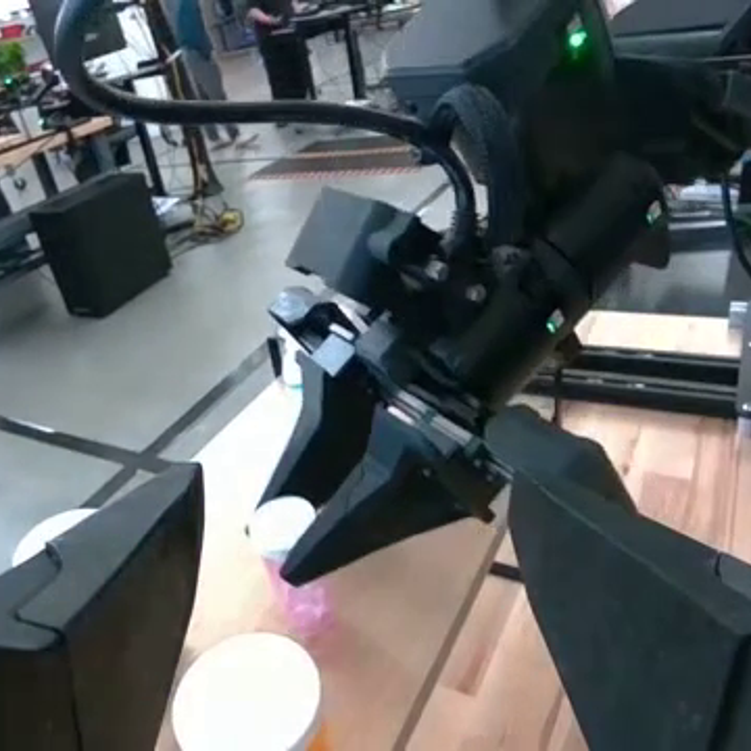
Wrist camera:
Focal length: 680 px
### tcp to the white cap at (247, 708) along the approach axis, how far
About 0.056 m.

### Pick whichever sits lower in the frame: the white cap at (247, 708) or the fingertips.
The white cap at (247, 708).

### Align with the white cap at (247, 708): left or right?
Left.

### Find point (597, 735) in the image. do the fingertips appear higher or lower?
Higher.

